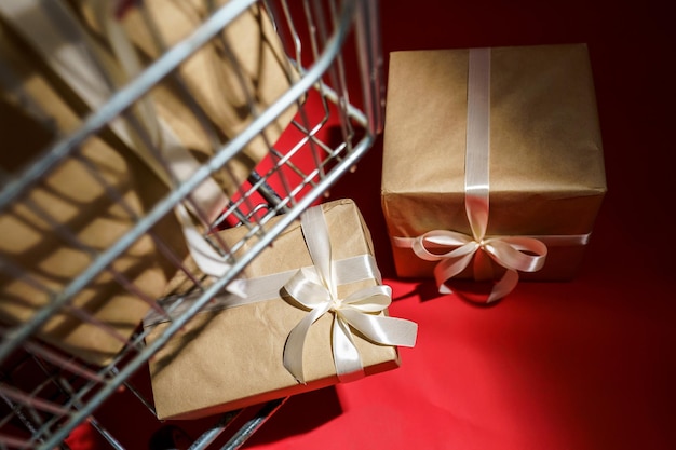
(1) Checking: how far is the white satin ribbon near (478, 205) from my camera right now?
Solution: 942 millimeters
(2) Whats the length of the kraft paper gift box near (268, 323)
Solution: 244 millimeters
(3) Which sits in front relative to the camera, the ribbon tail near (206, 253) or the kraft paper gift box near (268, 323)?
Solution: the ribbon tail
